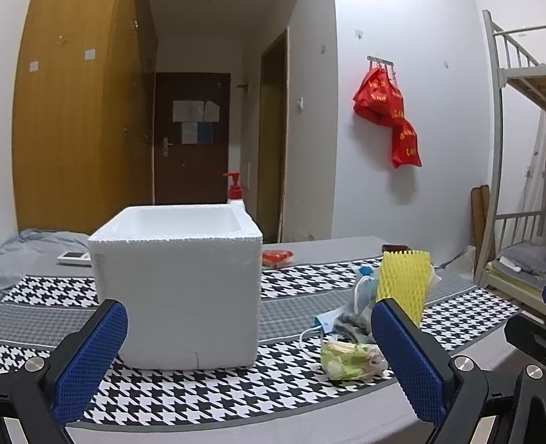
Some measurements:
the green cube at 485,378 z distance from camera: No green cube visible
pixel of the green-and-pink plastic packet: 351,359
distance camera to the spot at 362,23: 56.4 inches
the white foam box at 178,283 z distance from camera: 10.5 inches
